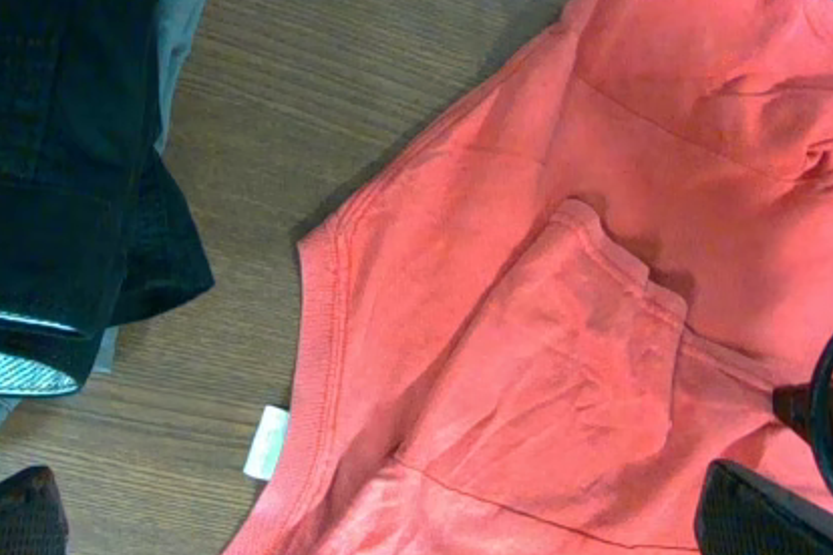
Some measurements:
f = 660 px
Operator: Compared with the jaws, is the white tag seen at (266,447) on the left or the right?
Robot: Left.
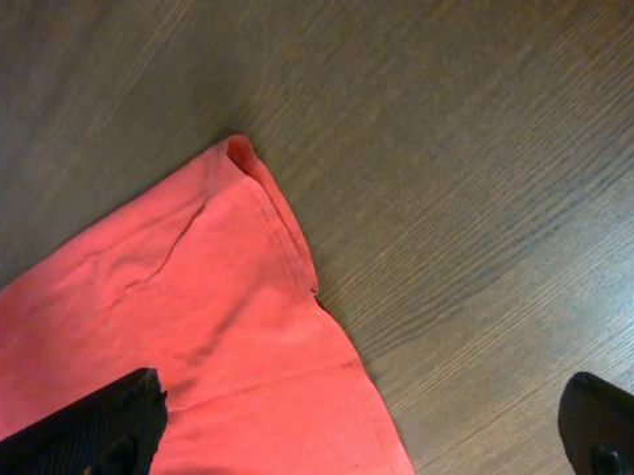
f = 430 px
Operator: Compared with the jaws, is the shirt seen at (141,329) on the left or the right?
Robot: Left.
